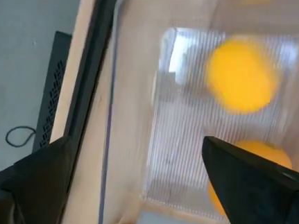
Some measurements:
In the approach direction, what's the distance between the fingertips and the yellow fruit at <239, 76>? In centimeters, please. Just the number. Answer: 8.0
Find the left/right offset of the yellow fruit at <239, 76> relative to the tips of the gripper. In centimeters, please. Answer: 8.8 right
